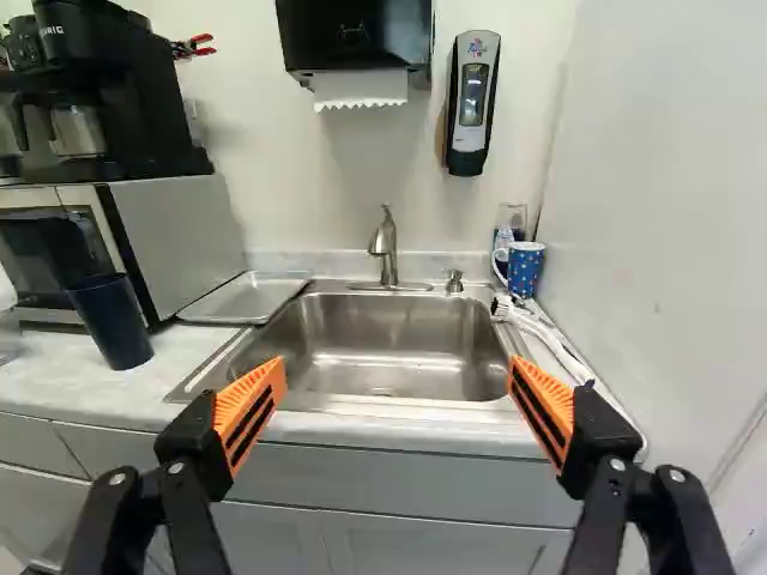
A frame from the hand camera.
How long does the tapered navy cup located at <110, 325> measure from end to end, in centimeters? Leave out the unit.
18.2
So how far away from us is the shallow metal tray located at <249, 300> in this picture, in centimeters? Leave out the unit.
80.0
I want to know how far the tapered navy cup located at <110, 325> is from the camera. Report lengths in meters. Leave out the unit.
0.492
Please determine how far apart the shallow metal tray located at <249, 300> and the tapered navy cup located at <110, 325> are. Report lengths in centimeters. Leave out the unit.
32.5
